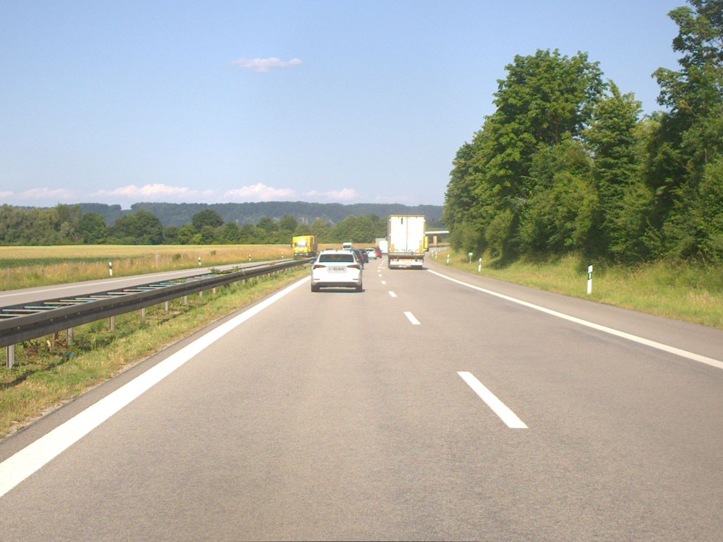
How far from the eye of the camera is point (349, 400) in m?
15.4

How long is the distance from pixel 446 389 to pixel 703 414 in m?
3.20

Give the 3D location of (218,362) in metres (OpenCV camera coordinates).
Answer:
(-1.88, 1.19, 20.30)

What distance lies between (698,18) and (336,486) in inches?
1767

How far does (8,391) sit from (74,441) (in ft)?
12.9

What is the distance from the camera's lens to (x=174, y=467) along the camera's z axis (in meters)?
10.7

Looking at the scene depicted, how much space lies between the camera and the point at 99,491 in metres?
9.61

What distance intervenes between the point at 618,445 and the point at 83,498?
4.65 metres

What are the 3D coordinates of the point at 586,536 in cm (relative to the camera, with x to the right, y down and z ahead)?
(121, 142, 836)

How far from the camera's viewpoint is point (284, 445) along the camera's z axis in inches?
471

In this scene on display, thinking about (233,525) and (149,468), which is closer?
(233,525)

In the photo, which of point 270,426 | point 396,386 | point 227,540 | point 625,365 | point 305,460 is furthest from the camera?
point 625,365

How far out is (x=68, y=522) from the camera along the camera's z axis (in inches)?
335

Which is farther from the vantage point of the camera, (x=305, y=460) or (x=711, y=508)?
(x=305, y=460)

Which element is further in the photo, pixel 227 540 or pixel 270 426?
pixel 270 426

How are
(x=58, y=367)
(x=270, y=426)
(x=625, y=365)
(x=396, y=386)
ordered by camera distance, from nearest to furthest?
(x=270, y=426) → (x=396, y=386) → (x=58, y=367) → (x=625, y=365)

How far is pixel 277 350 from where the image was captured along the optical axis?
22.8m

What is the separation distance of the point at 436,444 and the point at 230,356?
31.0 feet

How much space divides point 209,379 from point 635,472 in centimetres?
803

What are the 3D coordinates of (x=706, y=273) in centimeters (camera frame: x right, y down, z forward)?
(1129, 10, 5077)

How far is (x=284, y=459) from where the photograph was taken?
36.7 ft

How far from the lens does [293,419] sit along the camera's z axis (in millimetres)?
13697

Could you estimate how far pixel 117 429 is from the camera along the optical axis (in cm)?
1286
